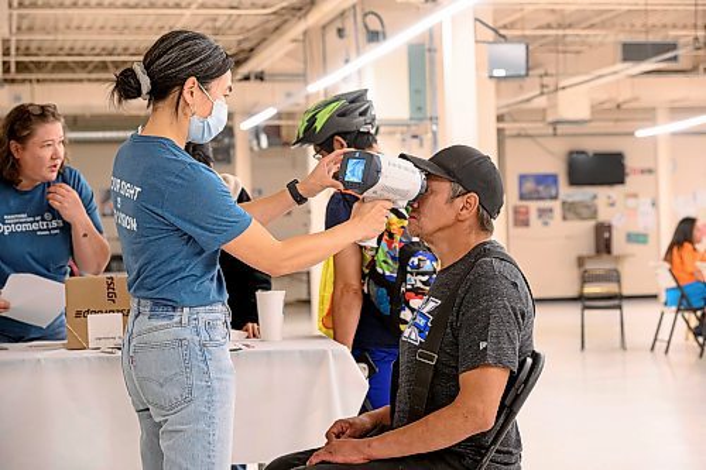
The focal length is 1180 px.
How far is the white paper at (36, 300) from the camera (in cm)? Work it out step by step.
Opposite edges: (0, 298), (65, 298)
True size ≈ 20.5 cm
Apparent size = 65 − 0 = 65 px
Depth = focal length × true size / apparent size = 1180 × 20.5 / 65 = 372.2 cm
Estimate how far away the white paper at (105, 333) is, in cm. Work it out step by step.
Opposite edges: (86, 330), (123, 330)
True size ≈ 10.8 cm
Apparent size = 123 − 86 = 37 px
Depth = focal length × true size / apparent size = 1180 × 10.8 / 37 = 344.4 cm
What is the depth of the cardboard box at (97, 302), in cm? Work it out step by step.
Opposite edges: (84, 276), (84, 349)
True size ≈ 21.6 cm
Apparent size = 349 − 276 = 73 px
Depth = focal length × true size / apparent size = 1180 × 21.6 / 73 = 349.2 cm
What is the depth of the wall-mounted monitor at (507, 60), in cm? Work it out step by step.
Opposite edges: (487, 60), (528, 60)
True size ≈ 32.2 cm
Apparent size = 528 − 487 = 41 px
Depth = focal length × true size / apparent size = 1180 × 32.2 / 41 = 926.7 cm
